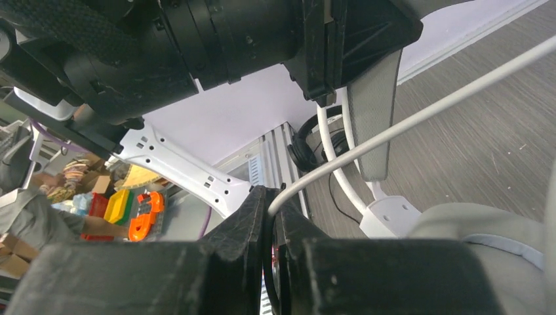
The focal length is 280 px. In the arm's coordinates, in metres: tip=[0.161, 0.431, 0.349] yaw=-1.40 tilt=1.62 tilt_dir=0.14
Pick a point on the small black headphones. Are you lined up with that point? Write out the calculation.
Small black headphones: at (301, 153)
Spot straight below the gripper: below the picture
Error right in the picture ≈ -0.100 m
Error up in the picture ≈ 0.309 m
Picture right, in the arm's axes = (cos(yaw), sin(yaw)) = (cos(-1.40), sin(-1.40)) = (0.170, -0.985)
Picture up, in the arm's axes = (-sin(yaw), cos(yaw)) = (0.985, 0.170)
Move = error right * picture right + error up * picture up = -0.100 * (0.170, -0.985) + 0.309 * (0.985, 0.170) = (0.287, 0.151) m
Target = tip + move = (0.161, 0.431) + (0.287, 0.151) = (0.448, 0.582) m
Distance to move = sqrt(0.287^2 + 0.151^2) = 0.324 m
Lined up (within 0.02 m)? 0.324 >= 0.02, so no
